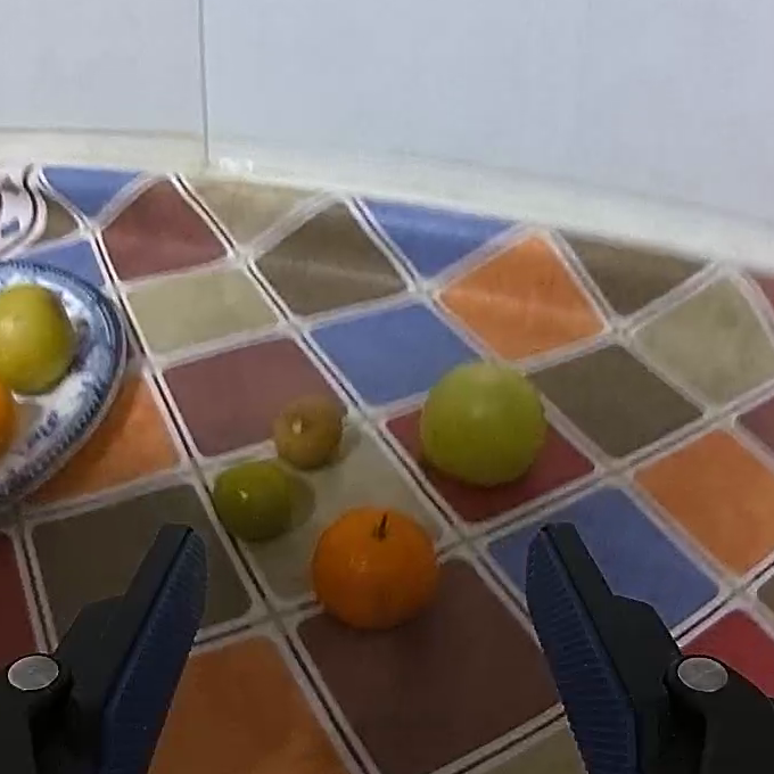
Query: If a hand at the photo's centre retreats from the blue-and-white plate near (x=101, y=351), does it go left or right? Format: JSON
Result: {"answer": "right"}
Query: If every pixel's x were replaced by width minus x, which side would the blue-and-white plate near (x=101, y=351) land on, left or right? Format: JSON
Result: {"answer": "right"}
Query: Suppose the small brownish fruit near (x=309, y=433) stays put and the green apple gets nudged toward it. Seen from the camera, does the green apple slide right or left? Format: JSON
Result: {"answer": "right"}
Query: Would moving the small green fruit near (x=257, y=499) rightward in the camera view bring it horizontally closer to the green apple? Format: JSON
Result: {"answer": "no"}
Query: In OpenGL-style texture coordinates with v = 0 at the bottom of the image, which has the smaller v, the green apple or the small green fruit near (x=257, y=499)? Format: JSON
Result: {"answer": "the small green fruit"}
